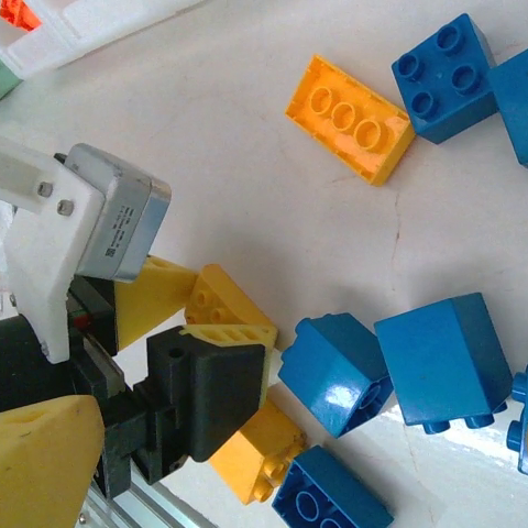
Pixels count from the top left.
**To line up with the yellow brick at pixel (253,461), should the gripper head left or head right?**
left

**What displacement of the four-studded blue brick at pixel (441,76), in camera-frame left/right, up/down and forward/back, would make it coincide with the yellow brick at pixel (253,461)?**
left by 7.4 cm, down by 16.0 cm, forward by 5.0 cm

